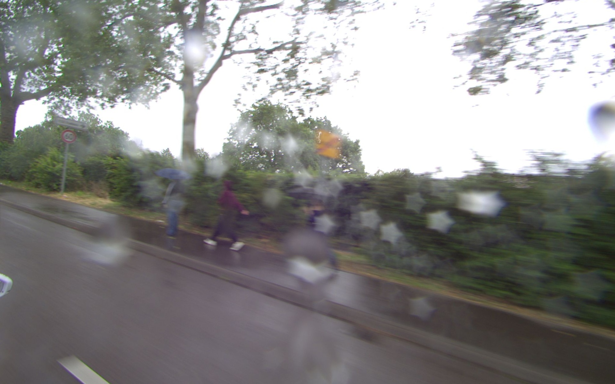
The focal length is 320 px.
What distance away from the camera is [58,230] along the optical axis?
7.94 metres

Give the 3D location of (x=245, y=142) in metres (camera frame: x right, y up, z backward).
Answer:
(-9.14, 8.01, -45.59)

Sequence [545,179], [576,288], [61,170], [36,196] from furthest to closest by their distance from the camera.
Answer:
[61,170], [36,196], [545,179], [576,288]

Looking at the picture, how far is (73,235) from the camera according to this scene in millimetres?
7576

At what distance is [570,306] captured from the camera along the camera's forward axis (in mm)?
5279

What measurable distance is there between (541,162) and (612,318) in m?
2.92

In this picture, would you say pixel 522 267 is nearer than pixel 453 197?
Yes

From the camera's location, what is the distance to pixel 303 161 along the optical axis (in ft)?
149

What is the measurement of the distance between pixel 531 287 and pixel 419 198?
8.73 ft

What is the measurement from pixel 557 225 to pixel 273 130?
41087 mm

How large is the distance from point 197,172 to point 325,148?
4374 millimetres

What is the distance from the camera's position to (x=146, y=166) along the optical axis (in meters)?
11.4

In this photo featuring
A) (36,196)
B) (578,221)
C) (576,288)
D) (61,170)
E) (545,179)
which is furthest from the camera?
(61,170)

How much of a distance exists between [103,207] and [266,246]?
8.16 m

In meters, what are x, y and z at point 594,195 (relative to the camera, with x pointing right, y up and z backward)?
(4.95, 0.09, -5.46)

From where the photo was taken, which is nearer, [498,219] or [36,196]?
[498,219]

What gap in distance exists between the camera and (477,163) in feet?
22.2

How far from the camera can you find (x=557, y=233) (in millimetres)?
5101

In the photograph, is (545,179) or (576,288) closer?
(576,288)

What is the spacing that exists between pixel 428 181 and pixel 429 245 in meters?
1.29

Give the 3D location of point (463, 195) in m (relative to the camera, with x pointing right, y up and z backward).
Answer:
(3.07, 0.10, -6.27)

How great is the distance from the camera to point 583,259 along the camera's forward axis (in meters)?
5.22

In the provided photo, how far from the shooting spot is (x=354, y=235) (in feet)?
42.8
